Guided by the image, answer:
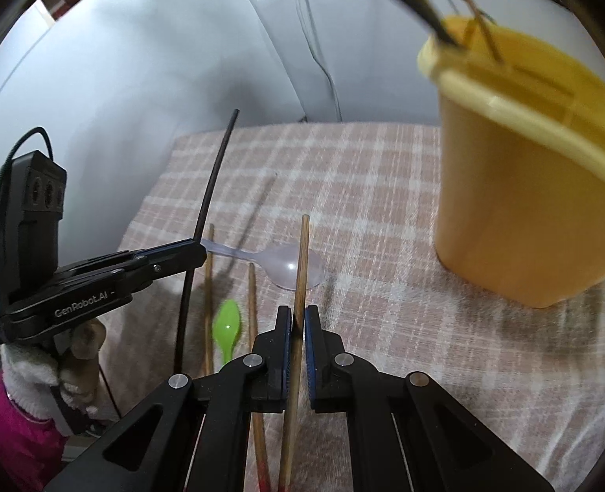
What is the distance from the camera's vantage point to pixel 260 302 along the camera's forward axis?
183mm

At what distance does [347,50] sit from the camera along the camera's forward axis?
0.28 meters

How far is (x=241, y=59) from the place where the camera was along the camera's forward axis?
0.34m

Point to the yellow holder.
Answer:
[518, 194]

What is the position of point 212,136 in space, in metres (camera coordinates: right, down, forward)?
(-0.140, -0.174, 0.335)

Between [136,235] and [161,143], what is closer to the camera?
[136,235]

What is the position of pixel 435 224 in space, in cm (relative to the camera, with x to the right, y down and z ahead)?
(10.2, -1.7, 16.5)

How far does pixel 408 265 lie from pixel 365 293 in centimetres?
3.7

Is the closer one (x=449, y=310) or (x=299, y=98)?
(x=449, y=310)

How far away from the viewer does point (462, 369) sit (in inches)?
4.45

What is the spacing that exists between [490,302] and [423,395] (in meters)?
0.11

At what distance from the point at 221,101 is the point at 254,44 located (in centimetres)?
13.6

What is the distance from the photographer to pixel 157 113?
309mm

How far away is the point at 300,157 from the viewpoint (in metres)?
0.24

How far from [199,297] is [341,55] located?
0.41 meters

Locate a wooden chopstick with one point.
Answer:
(301, 264)

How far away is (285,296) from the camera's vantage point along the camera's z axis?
179mm

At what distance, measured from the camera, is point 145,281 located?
4.54 inches

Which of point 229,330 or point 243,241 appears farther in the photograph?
point 243,241
